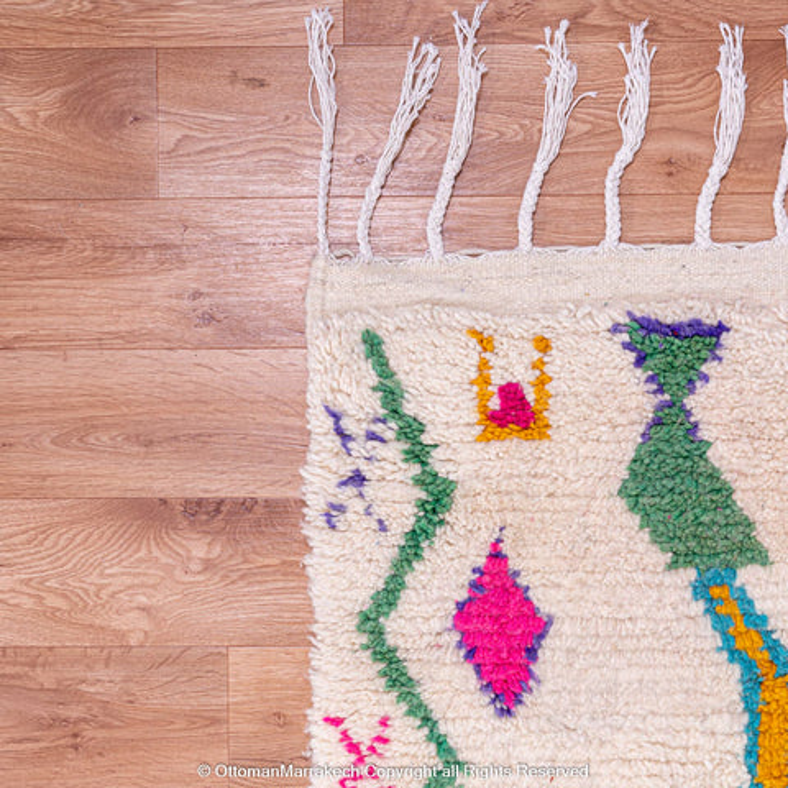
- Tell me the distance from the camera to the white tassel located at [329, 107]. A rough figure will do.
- ~66 cm.
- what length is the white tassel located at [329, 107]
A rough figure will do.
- ~16 cm.
